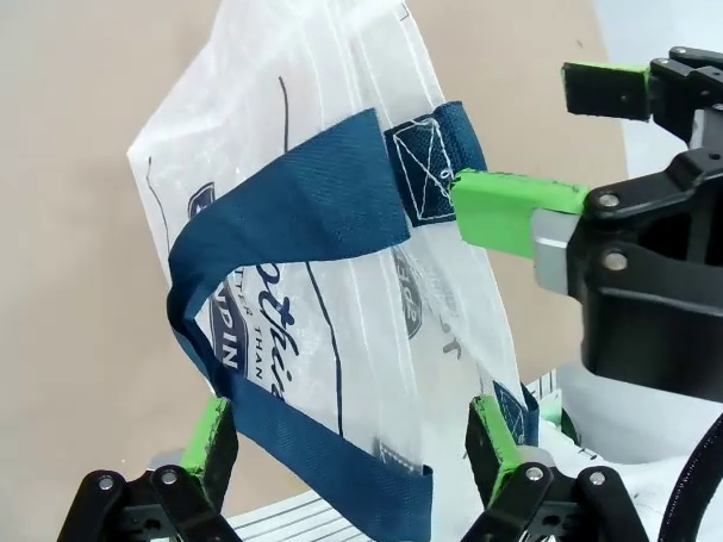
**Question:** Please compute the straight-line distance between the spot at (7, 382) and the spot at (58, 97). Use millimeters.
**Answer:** Around 268 millimeters

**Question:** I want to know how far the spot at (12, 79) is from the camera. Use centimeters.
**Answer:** Around 27.1 centimeters

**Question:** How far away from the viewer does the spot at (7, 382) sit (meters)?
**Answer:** Around 0.297 meters

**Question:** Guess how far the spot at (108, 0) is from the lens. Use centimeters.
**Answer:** Around 30.0 centimeters

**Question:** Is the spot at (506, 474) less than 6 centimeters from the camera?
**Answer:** No

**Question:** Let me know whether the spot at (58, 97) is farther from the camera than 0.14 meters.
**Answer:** Yes

